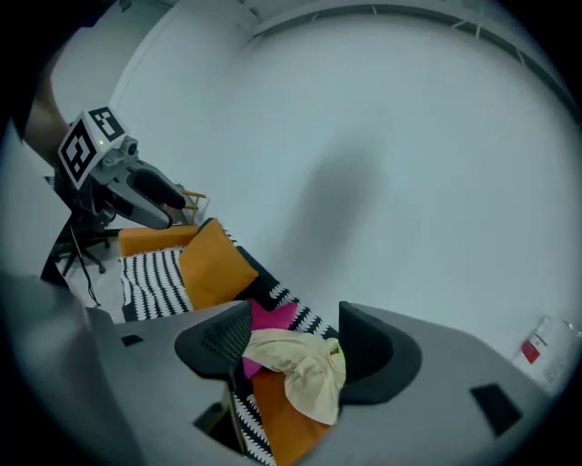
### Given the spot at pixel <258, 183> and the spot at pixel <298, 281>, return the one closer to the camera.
the spot at pixel <298, 281>

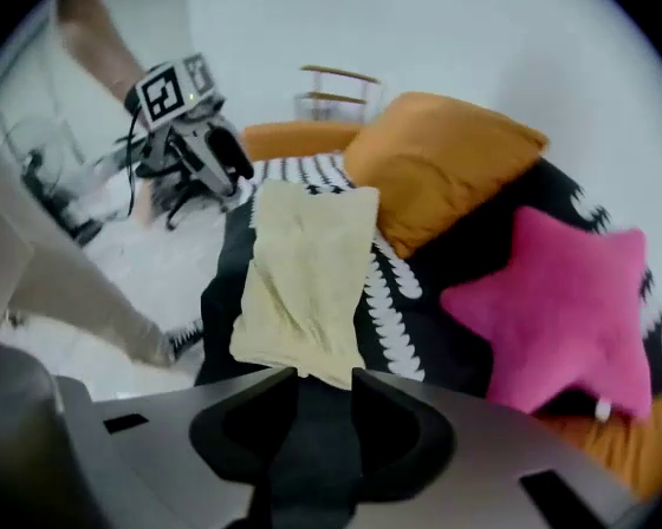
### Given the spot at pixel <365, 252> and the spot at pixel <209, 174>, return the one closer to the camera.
the spot at pixel <209, 174>

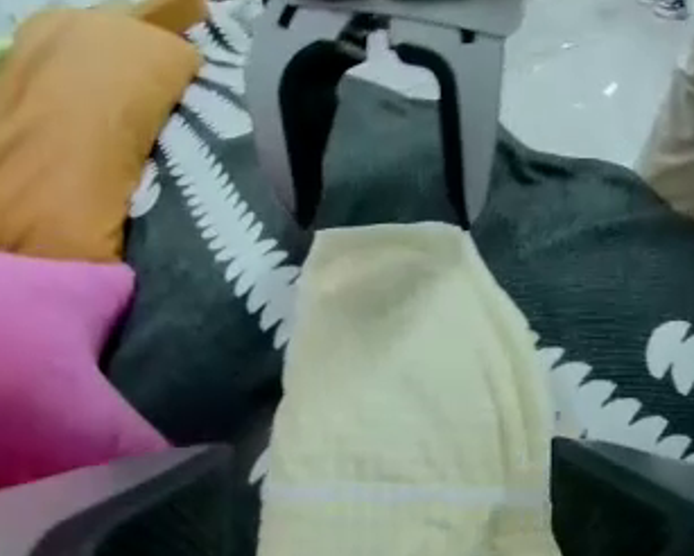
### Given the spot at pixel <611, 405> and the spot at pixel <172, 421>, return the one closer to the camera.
the spot at pixel <611, 405>

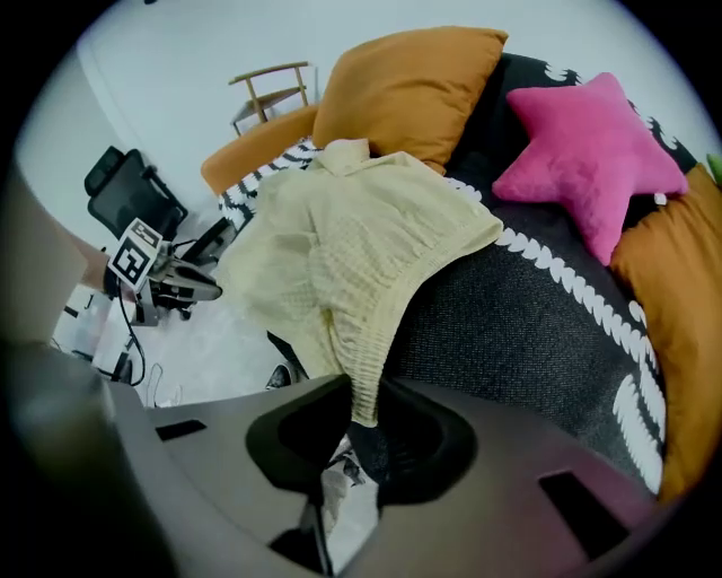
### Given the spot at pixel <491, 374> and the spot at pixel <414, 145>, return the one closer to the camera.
the spot at pixel <491, 374>

